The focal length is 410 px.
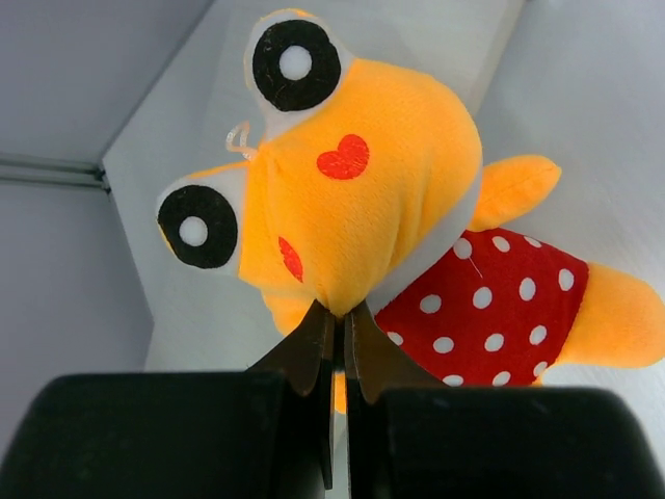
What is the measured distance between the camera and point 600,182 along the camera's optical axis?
0.728ft

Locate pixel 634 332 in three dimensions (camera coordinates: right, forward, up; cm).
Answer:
(11.1, 15.0, -3.1)

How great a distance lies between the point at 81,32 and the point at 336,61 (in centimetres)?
41.0

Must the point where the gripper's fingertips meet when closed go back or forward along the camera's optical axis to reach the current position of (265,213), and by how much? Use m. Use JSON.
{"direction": "back", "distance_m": 0.021}

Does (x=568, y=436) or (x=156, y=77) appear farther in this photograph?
(x=156, y=77)

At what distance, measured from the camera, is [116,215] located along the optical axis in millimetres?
564

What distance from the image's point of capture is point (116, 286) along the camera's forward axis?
0.535m

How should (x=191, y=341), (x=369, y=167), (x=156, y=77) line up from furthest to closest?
1. (x=156, y=77)
2. (x=191, y=341)
3. (x=369, y=167)

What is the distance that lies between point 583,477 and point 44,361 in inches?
21.37

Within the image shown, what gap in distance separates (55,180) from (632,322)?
0.642 metres

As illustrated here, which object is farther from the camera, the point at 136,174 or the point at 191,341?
the point at 136,174

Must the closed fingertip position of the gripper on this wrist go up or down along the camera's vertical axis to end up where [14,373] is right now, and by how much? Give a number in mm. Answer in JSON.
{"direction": "down", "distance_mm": 109}

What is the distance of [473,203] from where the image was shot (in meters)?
0.126

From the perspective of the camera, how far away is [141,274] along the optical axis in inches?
19.48

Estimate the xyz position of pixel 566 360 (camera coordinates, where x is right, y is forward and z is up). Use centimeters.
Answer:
(9.6, 16.9, -4.6)

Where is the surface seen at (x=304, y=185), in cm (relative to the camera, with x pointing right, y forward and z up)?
(-0.9, 11.5, 1.8)

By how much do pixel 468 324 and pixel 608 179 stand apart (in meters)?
0.137

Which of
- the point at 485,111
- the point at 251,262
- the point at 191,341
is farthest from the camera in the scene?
the point at 191,341

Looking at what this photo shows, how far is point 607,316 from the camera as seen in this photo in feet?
0.505

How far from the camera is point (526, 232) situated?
0.803 feet

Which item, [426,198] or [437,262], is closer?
[426,198]

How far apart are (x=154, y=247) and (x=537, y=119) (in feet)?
1.370

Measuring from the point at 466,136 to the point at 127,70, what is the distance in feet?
1.556

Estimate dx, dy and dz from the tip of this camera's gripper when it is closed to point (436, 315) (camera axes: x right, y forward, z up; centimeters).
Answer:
(3.6, 0.1, -0.5)

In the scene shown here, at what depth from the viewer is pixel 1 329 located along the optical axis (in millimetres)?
428

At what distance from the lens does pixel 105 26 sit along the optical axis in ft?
1.336

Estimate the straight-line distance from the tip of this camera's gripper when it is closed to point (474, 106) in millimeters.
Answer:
128
